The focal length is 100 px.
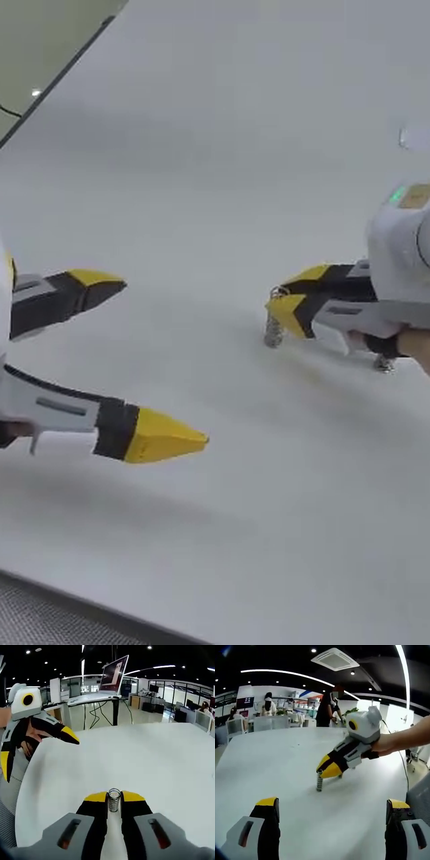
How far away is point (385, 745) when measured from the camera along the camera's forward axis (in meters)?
0.194

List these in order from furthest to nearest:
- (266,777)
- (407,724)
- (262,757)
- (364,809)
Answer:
(407,724), (262,757), (266,777), (364,809)

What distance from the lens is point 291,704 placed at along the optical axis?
424.6 centimetres

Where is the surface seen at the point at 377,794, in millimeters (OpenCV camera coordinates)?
(163, 126, 229)

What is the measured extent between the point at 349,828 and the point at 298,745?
0.485 metres

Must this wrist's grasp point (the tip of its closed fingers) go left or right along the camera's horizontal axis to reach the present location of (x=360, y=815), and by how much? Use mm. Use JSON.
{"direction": "right", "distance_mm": 63}

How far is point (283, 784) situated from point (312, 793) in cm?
8.9

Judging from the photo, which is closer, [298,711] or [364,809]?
[364,809]

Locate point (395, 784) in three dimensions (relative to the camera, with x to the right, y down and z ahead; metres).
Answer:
(0.278, 0.122, 0.272)

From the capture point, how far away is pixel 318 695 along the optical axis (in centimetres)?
498.1

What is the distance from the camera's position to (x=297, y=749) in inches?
19.04

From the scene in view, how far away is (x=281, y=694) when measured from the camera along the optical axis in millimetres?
4176

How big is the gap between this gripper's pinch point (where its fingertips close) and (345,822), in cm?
9.3

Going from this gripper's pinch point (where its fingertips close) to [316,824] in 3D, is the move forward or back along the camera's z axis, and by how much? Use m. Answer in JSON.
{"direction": "forward", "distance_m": 0.034}

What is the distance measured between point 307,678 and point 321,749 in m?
5.476

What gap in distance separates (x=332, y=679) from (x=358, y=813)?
5.268 m

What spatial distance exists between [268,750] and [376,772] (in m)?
0.527

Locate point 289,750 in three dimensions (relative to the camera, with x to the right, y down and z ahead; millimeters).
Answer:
(-169, -11, 465)

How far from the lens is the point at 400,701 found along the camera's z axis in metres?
3.036

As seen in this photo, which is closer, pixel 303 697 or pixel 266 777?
pixel 266 777

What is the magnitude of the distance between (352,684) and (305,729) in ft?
15.263

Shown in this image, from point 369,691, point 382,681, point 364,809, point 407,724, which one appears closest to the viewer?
point 364,809

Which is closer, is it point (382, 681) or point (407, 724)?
point (382, 681)

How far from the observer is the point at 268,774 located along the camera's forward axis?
26.8cm

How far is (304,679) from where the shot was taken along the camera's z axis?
159.46 inches

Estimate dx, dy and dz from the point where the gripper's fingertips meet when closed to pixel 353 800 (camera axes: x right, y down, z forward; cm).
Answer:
(5.7, 6.0, 10.0)
